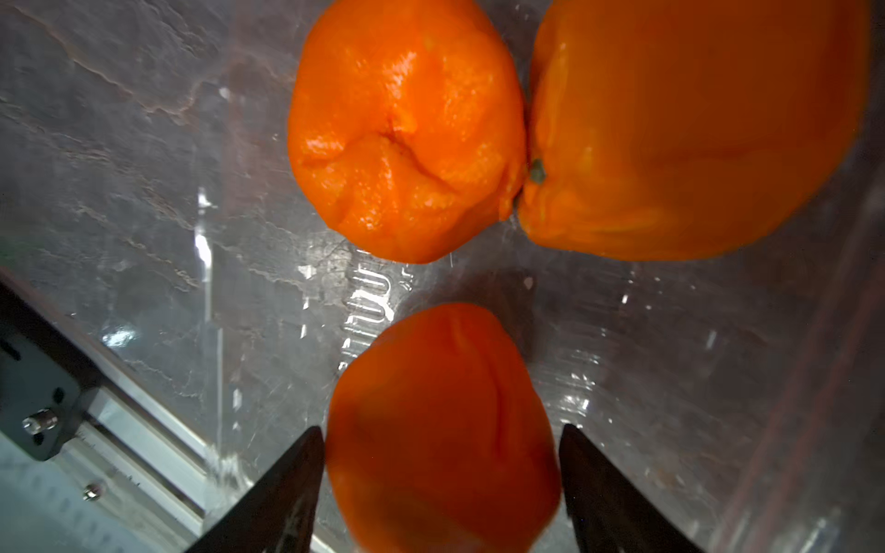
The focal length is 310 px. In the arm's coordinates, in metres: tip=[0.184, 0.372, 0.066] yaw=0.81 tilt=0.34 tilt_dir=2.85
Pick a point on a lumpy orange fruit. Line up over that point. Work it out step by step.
Lumpy orange fruit: pixel (699, 102)
Going straight down, the gripper lands at: (439, 448)
Gap right in the picture ≈ 0.056 m
Gap up in the picture ≈ 0.088 m
Picture right, in the arm's axes = (cos(yaw), sin(yaw)) = (cos(0.81), sin(0.81)) = (0.689, 0.724)
Picture up, in the arm's axes = (-sin(yaw), cos(yaw)) = (-0.724, 0.689)
Move = gap right × picture right + gap up × picture up = 0.056 × (0.689, 0.724) + 0.088 × (-0.724, 0.689) = (-0.025, 0.101) m
Target = tip + move = (0.184, 0.372) + (-0.025, 0.101) = (0.159, 0.473) m
Distance to move = √((-0.025)² + 0.101²) = 0.104 m
Lined up before the move (within 0.02 m)? 0.104 ≥ 0.02, so no
